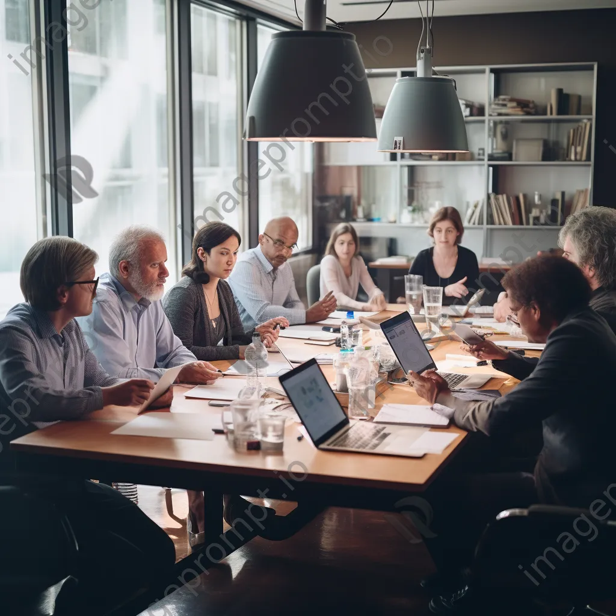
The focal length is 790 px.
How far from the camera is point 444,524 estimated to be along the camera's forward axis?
2.49 m

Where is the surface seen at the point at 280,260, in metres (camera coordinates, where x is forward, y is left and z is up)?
(4.47, 0.15, 0.27)

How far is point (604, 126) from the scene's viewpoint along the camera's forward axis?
22.4 ft

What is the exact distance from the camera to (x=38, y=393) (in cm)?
231

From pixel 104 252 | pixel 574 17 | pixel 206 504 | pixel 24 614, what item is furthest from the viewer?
pixel 574 17

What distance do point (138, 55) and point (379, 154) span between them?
122 inches

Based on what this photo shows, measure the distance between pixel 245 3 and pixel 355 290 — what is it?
2.31 meters

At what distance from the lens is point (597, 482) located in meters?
2.17

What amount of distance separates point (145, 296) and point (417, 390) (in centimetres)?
114

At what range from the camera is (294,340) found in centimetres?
388

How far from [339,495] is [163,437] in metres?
0.57

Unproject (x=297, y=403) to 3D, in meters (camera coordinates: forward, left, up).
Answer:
(2.16, 0.03, -0.26)

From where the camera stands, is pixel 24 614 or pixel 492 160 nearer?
pixel 24 614

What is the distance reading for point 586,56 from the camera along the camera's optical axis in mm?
6766

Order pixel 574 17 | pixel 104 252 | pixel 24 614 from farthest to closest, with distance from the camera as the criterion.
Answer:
1. pixel 574 17
2. pixel 104 252
3. pixel 24 614

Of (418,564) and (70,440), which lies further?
(418,564)

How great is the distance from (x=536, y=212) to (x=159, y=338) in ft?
15.1

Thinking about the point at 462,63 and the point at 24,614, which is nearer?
the point at 24,614

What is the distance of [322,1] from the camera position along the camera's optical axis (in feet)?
7.46

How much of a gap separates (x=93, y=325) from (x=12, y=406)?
0.75 metres

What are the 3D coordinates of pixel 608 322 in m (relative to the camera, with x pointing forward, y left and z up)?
(2.91, -1.10, -0.05)

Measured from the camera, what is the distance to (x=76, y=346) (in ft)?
8.59

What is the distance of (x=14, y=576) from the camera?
2035mm
